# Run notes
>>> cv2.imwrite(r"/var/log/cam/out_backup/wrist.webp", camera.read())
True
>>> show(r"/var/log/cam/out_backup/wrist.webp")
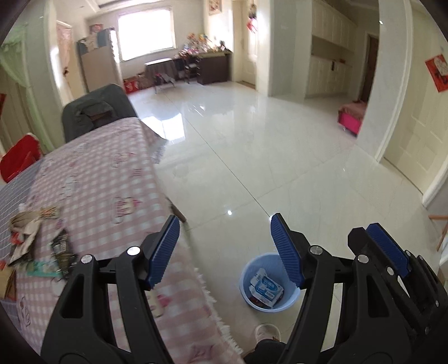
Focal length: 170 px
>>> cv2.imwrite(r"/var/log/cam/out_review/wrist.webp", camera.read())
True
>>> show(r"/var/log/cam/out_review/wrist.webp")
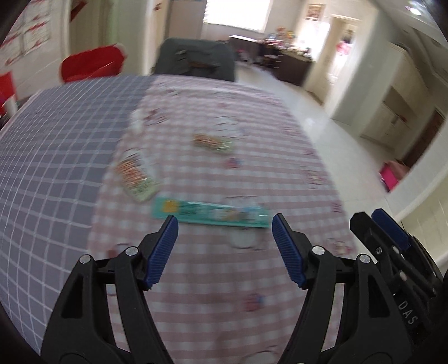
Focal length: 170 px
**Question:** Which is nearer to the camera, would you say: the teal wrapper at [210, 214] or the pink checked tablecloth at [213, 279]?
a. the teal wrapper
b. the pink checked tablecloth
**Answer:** b

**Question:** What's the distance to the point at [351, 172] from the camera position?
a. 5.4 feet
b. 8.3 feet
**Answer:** a

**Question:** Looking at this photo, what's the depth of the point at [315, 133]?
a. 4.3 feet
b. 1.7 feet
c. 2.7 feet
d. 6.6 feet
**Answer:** d

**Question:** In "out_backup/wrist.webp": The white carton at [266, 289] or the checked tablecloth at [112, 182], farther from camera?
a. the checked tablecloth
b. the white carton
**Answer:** b

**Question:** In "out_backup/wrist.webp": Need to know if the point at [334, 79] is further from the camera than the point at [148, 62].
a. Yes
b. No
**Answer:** b

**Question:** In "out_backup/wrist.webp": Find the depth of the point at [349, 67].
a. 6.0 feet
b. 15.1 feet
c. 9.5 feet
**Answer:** c

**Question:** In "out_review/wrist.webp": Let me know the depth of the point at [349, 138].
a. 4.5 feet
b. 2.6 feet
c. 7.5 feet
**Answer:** c

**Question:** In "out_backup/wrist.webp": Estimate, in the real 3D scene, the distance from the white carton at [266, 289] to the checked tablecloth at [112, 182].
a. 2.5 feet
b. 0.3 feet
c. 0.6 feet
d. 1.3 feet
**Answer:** a

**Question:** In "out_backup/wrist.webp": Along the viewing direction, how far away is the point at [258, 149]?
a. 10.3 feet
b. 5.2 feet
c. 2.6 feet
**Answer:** b

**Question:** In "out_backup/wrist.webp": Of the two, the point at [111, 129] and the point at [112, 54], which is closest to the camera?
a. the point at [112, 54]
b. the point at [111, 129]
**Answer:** b

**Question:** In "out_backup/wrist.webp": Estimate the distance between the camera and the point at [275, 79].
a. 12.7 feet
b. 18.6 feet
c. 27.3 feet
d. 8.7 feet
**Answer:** d

